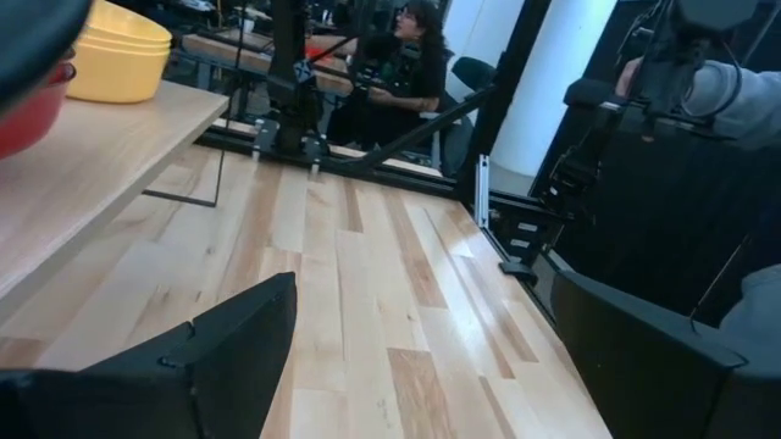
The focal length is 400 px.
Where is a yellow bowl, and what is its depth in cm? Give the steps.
Position in the image: (120, 73)
Opposite edges: (115, 102), (120, 50)
Span in pixels = sqrt((120 - 115)**2 + (102 - 50)**2) = 52 px
Real span ~ 4.2 cm
Depth = focal length * real span / span in pixels = 400 * 4.2 / 52 = 32.3 cm
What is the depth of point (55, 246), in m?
0.167
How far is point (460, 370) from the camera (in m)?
0.389
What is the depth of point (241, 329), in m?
0.075
